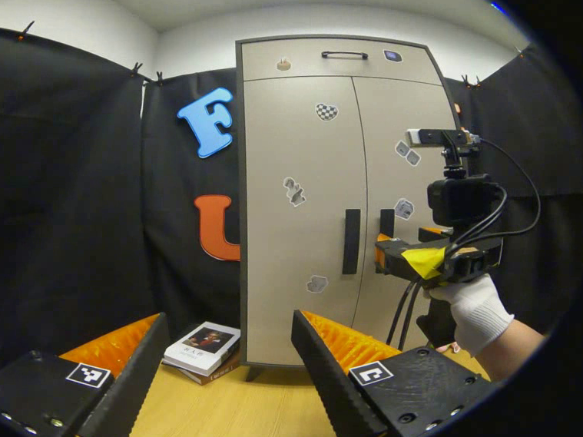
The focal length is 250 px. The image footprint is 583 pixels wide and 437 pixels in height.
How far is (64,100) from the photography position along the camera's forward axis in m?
0.463

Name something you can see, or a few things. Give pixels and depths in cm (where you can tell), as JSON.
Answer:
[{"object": "beige double-door shoe cabinet", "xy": [299, 161], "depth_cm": 48.1}, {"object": "book", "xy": [205, 347], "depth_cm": 64.6}, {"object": "table", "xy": [237, 410]}, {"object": "black handle", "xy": [344, 54], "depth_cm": 45.8}]

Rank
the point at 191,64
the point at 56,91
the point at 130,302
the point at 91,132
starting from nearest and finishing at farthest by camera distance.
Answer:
the point at 56,91 → the point at 91,132 → the point at 130,302 → the point at 191,64

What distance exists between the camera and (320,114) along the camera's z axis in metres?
0.473

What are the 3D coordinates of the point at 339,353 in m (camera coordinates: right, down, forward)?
(0.028, 0.075, 0.104)

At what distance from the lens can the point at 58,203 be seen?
524 mm

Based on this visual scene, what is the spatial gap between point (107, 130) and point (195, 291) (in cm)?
88.5

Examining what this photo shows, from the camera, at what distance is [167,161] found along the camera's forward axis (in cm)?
95.6

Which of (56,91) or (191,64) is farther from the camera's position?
(191,64)

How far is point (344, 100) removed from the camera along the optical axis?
1.543 feet

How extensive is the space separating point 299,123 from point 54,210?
791 mm

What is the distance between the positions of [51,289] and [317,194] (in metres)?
0.872

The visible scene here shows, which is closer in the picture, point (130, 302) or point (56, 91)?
point (56, 91)

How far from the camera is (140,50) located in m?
1.052

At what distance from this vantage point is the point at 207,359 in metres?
0.592

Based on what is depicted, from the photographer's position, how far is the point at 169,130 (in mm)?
951

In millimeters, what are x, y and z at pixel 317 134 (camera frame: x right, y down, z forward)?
(60, -194, 477)

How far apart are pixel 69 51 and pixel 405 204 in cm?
119.6
